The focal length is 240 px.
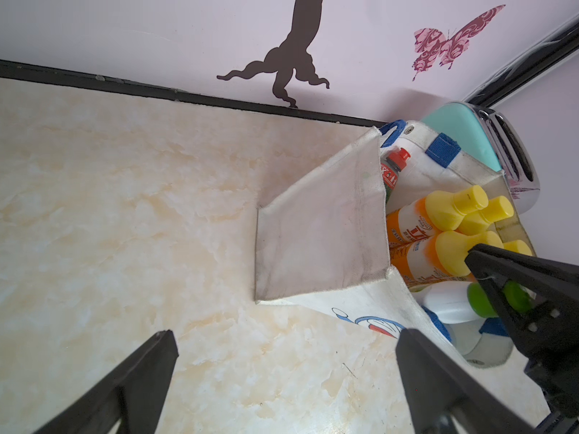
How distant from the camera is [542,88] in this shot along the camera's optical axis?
24.53 inches

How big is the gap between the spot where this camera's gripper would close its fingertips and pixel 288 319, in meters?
0.317

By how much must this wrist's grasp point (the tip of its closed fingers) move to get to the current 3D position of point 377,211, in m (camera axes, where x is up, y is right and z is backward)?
(0.053, 0.083, -0.128)

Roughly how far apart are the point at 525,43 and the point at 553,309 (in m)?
0.715

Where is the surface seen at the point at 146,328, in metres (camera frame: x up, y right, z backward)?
(-0.133, -0.184, -0.312)

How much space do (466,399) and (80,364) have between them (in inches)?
14.63

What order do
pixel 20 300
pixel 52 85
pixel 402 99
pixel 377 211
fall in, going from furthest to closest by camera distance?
pixel 402 99 → pixel 52 85 → pixel 20 300 → pixel 377 211

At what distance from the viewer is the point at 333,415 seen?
1.250ft

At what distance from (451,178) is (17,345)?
58.3 cm

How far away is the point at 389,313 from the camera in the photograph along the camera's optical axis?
23.8cm

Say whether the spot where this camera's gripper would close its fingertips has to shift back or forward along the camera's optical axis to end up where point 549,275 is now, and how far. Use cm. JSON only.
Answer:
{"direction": "forward", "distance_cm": 10.3}

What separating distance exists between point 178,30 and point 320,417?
594 mm

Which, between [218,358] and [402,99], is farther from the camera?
[402,99]

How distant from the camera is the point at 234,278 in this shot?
0.379 m

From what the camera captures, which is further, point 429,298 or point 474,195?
point 474,195

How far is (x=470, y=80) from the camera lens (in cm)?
66.8

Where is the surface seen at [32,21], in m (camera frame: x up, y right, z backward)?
(0.246, -0.346, -0.308)

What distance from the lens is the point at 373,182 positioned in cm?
23.6

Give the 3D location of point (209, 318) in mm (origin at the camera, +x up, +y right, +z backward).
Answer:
(-134, -114, -347)

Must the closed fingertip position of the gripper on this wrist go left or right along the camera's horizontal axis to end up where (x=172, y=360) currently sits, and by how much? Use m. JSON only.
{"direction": "left", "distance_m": 0.045}

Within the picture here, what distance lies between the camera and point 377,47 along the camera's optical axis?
0.494 metres

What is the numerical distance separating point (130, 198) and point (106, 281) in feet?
0.360

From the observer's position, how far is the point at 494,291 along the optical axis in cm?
22.0

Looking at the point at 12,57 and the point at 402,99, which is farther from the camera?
the point at 402,99

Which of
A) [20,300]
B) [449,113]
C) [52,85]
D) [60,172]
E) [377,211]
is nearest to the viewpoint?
[377,211]

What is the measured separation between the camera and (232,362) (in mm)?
344

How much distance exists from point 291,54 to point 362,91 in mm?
226
